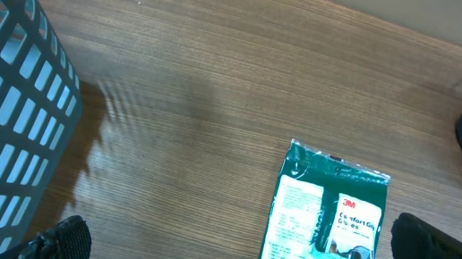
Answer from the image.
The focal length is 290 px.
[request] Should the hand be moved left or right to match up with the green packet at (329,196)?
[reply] Right
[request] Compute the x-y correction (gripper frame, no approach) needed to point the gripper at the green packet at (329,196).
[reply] Right: 10.3cm and down: 14.9cm
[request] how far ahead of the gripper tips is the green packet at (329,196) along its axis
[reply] 20.0cm
